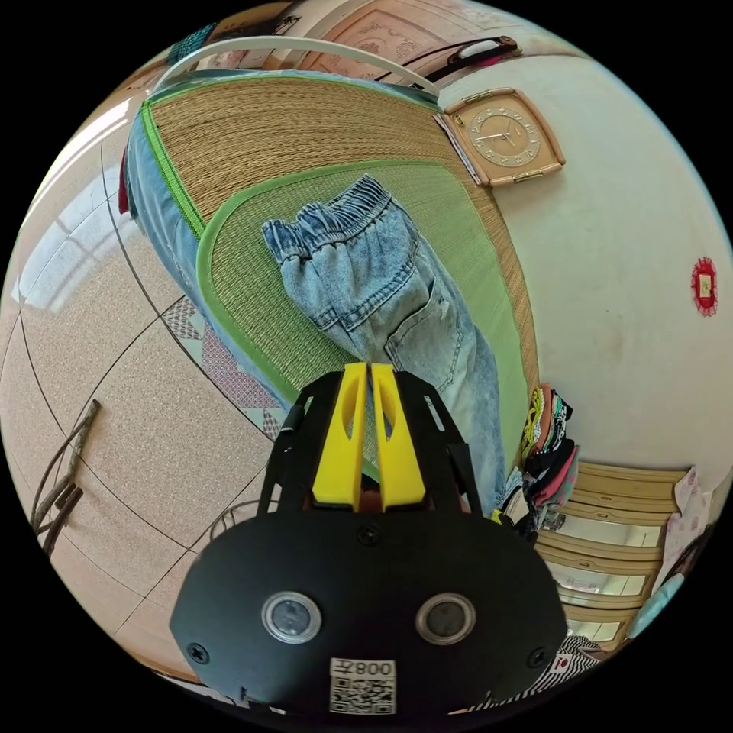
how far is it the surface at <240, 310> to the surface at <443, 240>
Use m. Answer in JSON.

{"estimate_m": 0.407}

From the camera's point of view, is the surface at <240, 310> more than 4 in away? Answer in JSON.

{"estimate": true}

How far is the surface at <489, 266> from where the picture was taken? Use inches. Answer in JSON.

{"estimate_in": 20.4}

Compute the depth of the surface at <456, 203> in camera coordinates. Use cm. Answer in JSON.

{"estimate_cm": 41.9}

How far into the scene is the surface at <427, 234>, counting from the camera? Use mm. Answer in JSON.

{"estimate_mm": 351}

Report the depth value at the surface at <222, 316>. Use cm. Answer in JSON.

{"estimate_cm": 16.5}

